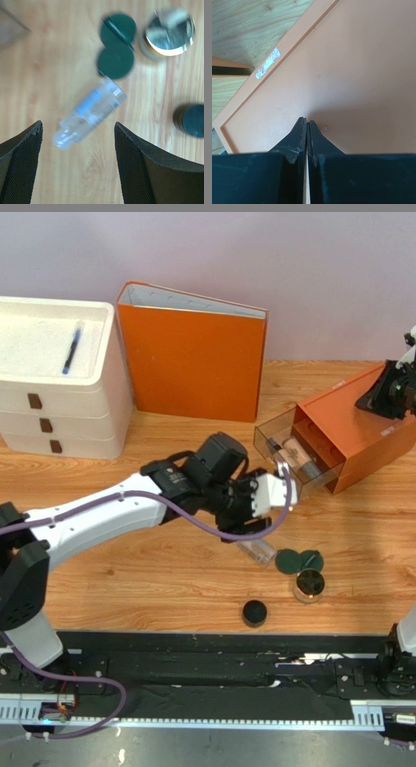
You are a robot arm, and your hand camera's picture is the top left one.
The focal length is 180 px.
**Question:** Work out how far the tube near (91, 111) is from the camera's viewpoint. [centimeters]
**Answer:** 24.1

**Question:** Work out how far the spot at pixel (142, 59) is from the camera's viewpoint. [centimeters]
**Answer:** 27.2

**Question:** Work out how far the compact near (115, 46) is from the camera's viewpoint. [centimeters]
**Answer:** 26.4

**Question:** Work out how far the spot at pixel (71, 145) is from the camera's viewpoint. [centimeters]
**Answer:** 27.9

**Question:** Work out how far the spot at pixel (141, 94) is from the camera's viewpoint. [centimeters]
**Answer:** 27.5

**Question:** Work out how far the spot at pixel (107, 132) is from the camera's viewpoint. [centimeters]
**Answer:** 27.8

